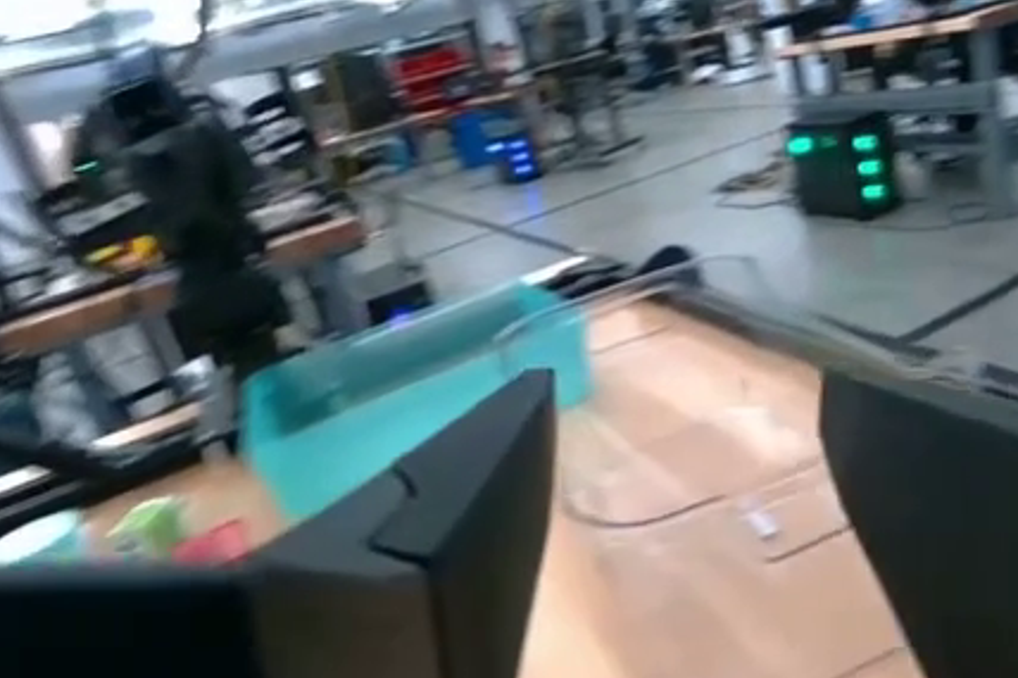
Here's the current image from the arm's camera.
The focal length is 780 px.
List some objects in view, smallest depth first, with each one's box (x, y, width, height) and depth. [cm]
1. teal plastic bin: [243, 283, 349, 238]; 52.1 cm
2. green object: [109, 497, 79, 62]; 52.7 cm
3. black computer tower: [787, 112, 114, 109]; 361.5 cm
4. wooden workbench: [321, 83, 212, 67]; 519.7 cm
5. blue bin: [452, 109, 40, 60]; 539.6 cm

